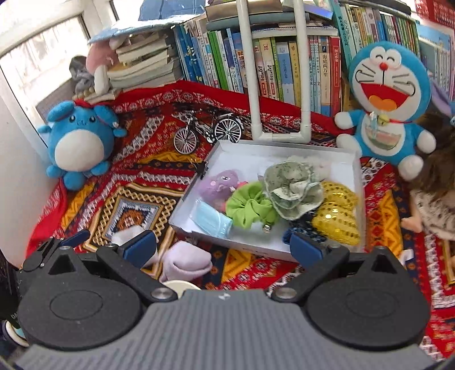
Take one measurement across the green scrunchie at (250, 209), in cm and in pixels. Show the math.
True size: about 6.3 cm
Opposite edges: (231, 218), (269, 200)
Apparent size = sqrt((269 - 231)^2 + (218 - 200)^2) = 42 px
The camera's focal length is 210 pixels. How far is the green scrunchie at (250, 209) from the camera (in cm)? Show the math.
Depth = focal length * true size / apparent size = 210 * 6.3 / 42 = 31.5 cm
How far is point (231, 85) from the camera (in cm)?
46.3
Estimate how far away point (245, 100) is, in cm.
44.3
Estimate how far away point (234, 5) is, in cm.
32.9
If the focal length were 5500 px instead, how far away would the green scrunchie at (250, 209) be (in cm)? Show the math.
Depth = focal length * true size / apparent size = 5500 * 6.3 / 42 = 825.0 cm
